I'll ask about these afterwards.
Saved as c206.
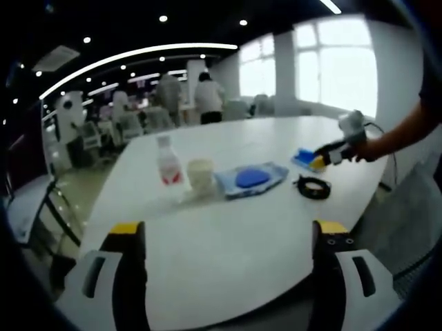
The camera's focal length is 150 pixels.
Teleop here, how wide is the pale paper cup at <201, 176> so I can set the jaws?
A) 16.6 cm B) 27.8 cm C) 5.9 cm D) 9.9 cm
C

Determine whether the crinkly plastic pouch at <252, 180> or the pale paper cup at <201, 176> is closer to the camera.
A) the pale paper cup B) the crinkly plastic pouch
A

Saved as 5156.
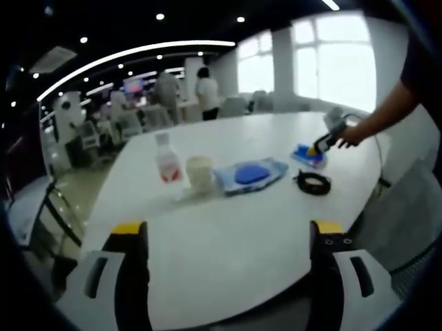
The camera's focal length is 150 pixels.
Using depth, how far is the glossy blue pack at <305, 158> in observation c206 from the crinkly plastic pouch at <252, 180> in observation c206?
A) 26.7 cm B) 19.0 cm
A

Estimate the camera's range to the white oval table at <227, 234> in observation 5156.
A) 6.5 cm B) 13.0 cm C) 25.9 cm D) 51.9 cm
C

